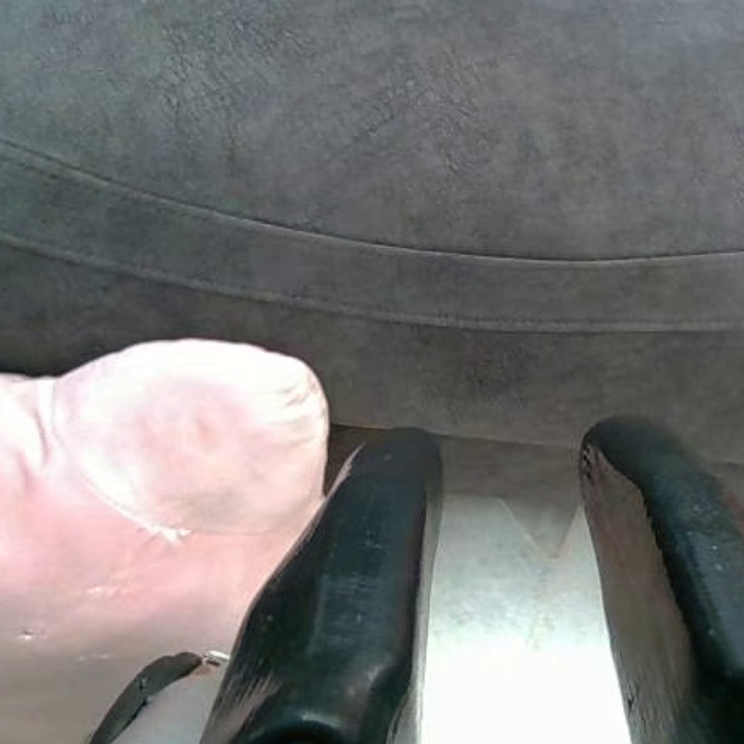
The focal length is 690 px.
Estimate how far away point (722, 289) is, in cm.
36.3
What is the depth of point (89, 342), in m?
0.348
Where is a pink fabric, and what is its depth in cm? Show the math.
Position in the image: (123, 495)
Edge pixels: (122, 352), (122, 632)
Size in pixels = 632 - 352 = 280 px
Physical size ~ 14.2 cm
Distance = focal length * physical size / size in pixels = 690 * 14.2 / 280 = 35.0 cm
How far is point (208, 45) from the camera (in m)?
0.308
